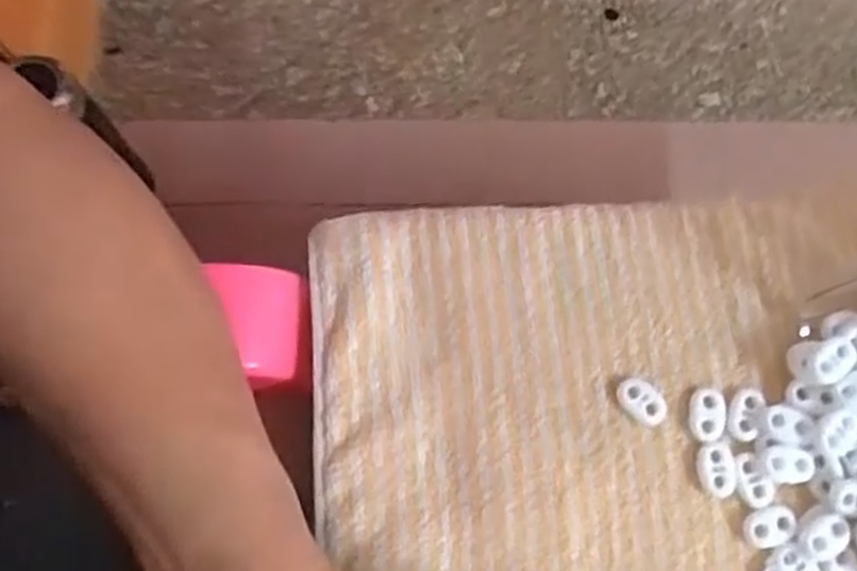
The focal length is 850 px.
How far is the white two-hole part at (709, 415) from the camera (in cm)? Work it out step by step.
Edges: (707, 387), (707, 442)
True size ~ 2.4 cm
Size in pixels = 442 - 387 = 55 px
Depth = focal length * true size / size in pixels = 850 * 2.4 / 55 = 37.1 cm
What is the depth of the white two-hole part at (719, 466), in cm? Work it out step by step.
Edges: (717, 441), (717, 498)
True size ~ 2.4 cm
Size in pixels = 498 - 441 = 57 px
Depth = focal length * true size / size in pixels = 850 * 2.4 / 57 = 35.8 cm
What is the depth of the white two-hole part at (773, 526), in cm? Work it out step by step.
Edges: (743, 526), (796, 526)
True size ~ 2.2 cm
Size in pixels = 796 - 743 = 53 px
Depth = focal length * true size / size in pixels = 850 * 2.2 / 53 = 35.3 cm
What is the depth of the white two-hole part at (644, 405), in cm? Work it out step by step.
Edges: (616, 401), (666, 402)
True size ~ 2.2 cm
Size in pixels = sqrt((666 - 616)**2 + (402 - 401)**2) = 50 px
Depth = focal length * true size / size in pixels = 850 * 2.2 / 50 = 37.4 cm
